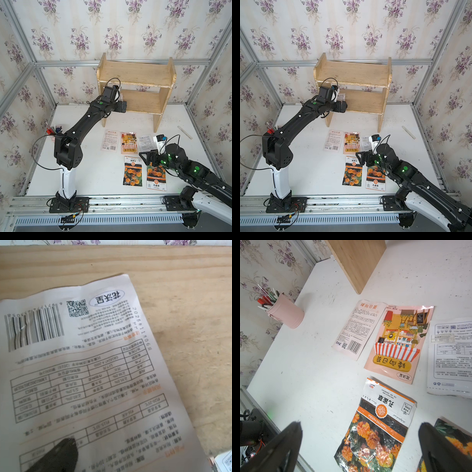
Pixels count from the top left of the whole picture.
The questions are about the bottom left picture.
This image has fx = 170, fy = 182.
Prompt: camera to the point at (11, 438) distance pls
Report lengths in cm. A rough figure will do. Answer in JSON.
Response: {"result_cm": 12}

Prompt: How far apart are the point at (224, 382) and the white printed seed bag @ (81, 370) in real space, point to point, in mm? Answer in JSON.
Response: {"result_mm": 110}

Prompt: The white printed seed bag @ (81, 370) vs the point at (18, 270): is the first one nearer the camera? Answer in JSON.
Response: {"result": true}

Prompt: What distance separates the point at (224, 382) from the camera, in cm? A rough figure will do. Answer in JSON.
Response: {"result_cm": 12}

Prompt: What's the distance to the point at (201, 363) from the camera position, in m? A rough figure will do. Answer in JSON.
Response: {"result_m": 0.13}

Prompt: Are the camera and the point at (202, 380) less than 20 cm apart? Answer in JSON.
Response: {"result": true}

